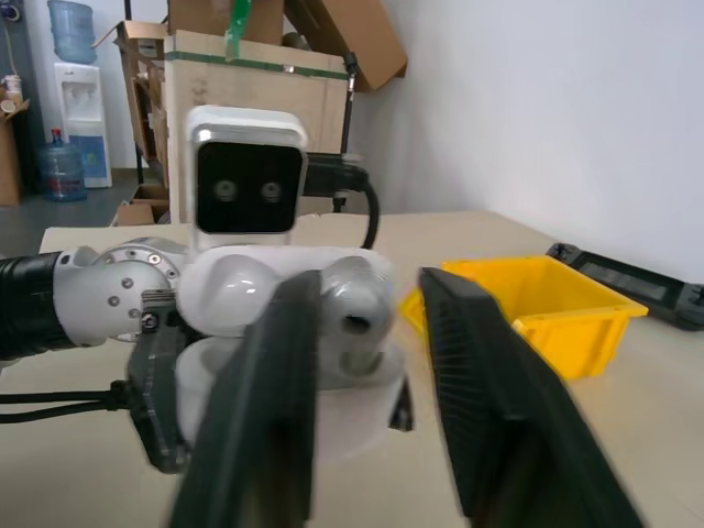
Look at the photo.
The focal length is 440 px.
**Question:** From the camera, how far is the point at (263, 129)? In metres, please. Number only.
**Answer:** 0.170

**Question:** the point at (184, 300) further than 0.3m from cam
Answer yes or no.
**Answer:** No.

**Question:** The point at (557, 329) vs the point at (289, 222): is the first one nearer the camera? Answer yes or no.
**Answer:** No.

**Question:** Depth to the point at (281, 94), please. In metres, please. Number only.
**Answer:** 1.045

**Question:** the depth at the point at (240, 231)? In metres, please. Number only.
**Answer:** 0.182

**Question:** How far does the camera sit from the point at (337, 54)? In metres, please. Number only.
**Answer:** 1.135

